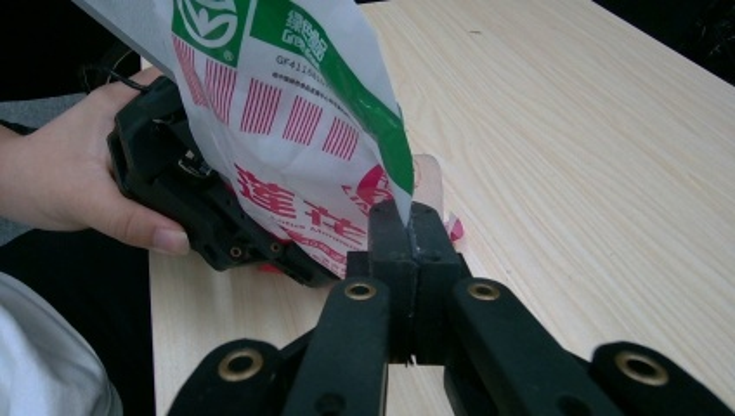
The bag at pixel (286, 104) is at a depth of 3.8 in.
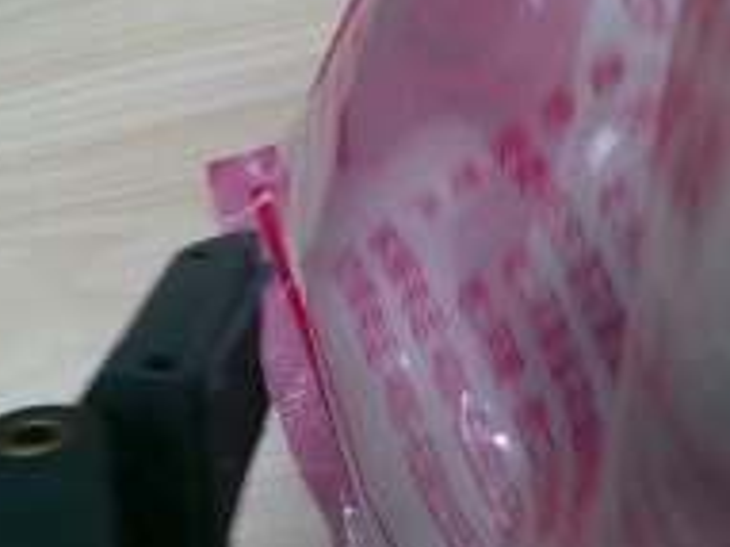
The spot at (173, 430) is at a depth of 3.0 in.
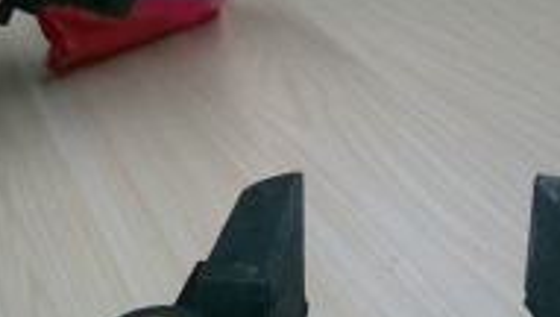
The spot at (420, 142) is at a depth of 14.4 in.
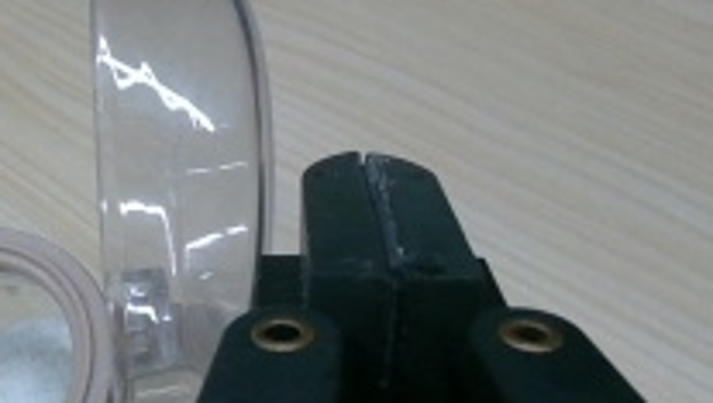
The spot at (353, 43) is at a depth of 13.9 in.
